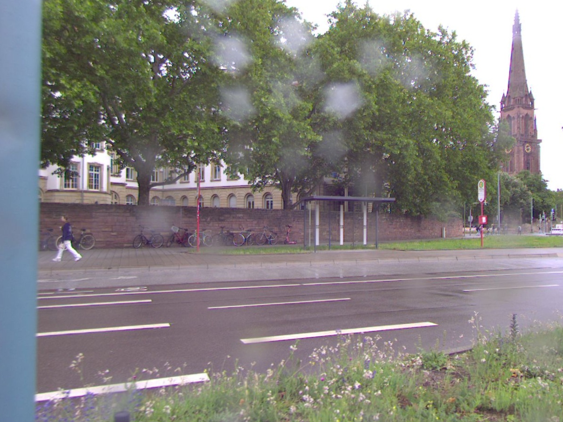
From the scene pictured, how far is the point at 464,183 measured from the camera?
1729 inches

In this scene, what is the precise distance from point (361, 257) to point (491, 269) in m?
5.22

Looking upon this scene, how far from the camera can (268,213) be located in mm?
30401

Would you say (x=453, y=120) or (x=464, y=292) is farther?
(x=453, y=120)

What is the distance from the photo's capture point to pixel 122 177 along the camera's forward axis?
5844 cm

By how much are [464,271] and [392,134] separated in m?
16.9

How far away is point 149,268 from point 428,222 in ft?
123

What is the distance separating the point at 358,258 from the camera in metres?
18.7

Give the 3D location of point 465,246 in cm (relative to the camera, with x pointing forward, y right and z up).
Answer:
(2312, 940, -174)

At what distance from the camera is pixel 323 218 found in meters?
34.0

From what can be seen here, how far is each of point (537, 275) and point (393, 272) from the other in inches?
163

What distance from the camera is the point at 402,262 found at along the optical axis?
17676mm

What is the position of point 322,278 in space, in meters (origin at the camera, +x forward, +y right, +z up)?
(12.95, 1.15, -1.84)

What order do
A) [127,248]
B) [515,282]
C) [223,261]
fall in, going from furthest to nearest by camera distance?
[127,248] > [223,261] > [515,282]

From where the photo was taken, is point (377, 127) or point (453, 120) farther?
point (453, 120)

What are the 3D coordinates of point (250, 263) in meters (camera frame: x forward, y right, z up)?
(17.16, -1.14, -1.87)

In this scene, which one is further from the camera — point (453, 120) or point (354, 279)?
point (453, 120)

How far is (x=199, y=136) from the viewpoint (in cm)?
2096

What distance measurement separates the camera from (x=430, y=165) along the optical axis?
40.9 m

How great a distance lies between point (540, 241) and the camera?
2584cm

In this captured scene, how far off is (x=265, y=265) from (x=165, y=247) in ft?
23.8

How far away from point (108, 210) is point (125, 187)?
4113cm

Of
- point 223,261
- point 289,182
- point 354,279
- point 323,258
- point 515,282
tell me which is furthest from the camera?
point 289,182
